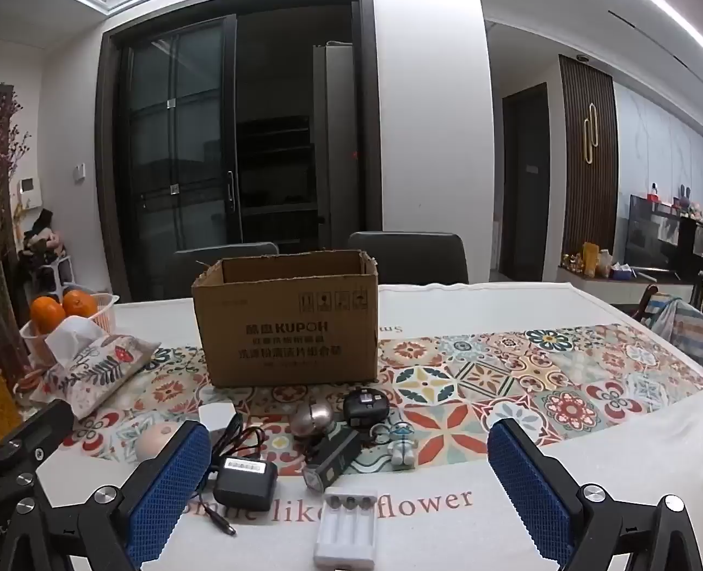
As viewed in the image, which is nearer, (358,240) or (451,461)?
(451,461)

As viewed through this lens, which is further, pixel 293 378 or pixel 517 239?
pixel 517 239

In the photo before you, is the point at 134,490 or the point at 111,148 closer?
the point at 134,490

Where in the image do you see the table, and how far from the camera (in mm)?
(588,300), 725 mm

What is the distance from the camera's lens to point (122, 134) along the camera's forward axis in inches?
56.97

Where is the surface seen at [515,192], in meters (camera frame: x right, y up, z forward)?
(1.823, 1.090, 3.354)

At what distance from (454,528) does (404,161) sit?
153.6cm

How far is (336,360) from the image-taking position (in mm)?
417

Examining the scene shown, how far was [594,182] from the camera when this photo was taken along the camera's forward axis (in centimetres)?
227.7

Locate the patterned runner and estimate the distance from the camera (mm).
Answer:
(550, 376), 420 mm

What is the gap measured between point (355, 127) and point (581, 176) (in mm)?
2027

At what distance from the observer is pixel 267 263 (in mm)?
511

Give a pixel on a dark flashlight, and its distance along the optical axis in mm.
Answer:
[335, 458], 273 mm

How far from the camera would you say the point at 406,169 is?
153.0cm

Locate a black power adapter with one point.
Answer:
(246,485)

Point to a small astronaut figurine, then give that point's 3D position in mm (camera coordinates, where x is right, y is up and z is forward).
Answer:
(401, 444), at (50, -153, 297)

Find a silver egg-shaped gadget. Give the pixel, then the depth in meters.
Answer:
(312, 418), 0.315 meters

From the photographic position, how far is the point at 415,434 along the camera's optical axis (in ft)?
1.093

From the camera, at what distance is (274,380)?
41.8 centimetres

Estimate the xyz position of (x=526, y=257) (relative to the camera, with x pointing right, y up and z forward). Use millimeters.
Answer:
(1844, 339, 3200)

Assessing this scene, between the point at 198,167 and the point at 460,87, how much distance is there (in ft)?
4.559

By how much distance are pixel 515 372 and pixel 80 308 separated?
775 mm

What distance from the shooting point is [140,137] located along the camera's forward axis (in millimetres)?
1479
